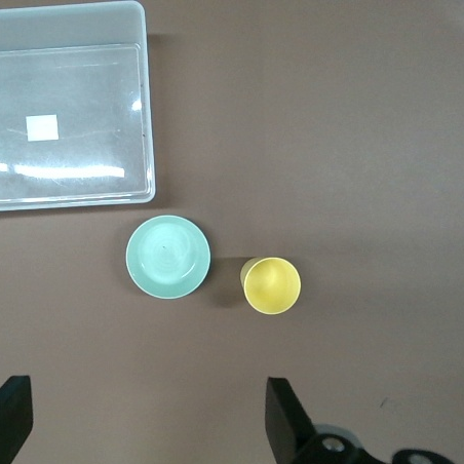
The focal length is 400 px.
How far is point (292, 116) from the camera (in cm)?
58.4
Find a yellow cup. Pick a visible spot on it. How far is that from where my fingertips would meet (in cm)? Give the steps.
Where the fingertips would meet: at (148, 401), depth ~ 16.4 cm
Yellow cup: at (269, 279), depth ~ 57.7 cm
Forward = object depth - fingertip depth = 57.7 - 16.4 = 41.3 cm
Right of the fingertips ~ 14.9 cm
Down from the fingertips ~ -2.0 cm
Total distance = sqrt(forward**2 + right**2 + down**2) = sqrt(41.3**2 + 14.9**2 + (-2.0)**2) = 44.0 cm
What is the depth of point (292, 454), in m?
0.116
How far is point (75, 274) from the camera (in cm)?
60.8
